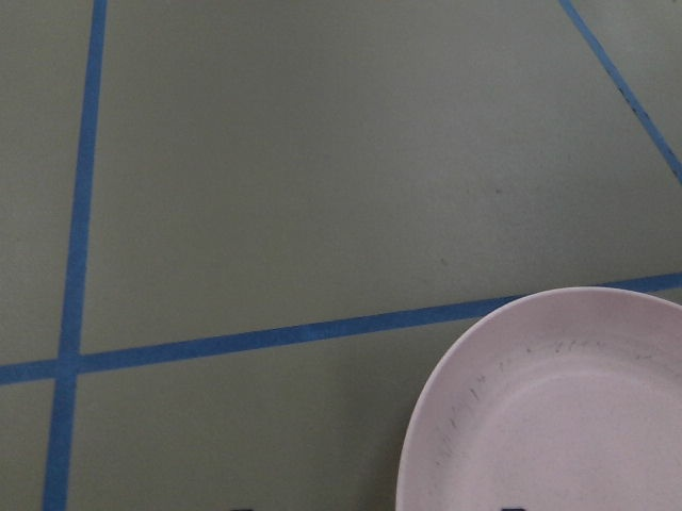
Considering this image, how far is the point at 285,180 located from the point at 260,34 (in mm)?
144

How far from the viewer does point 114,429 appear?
232mm

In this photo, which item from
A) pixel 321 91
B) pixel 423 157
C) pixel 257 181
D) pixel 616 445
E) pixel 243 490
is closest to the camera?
pixel 243 490

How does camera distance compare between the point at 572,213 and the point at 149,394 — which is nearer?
the point at 149,394

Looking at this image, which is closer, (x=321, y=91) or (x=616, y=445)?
(x=616, y=445)

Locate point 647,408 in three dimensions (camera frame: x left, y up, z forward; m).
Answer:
(-0.159, -0.078, 0.257)

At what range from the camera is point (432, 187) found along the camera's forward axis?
0.324 meters

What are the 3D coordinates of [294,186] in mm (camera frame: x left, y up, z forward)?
(30, 45, 313)

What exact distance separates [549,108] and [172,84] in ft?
0.910

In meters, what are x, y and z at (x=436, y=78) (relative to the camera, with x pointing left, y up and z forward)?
(-0.072, 0.138, 0.378)

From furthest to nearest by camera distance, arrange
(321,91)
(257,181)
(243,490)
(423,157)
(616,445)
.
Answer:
(321,91) > (423,157) > (257,181) > (616,445) > (243,490)

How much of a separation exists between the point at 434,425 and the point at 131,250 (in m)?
0.187

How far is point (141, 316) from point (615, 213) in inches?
11.88

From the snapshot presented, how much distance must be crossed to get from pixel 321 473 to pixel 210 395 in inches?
2.57

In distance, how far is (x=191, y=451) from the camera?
23.1 cm

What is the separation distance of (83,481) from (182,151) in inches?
7.69

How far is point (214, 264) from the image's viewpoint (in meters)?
0.280

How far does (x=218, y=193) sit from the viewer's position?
1.000 ft

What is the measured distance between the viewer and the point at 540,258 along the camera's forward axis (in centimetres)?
30.5

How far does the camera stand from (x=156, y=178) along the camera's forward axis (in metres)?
0.306

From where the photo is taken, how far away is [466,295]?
287 millimetres

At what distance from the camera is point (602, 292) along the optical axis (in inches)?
10.13

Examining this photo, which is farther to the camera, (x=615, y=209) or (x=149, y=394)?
(x=615, y=209)
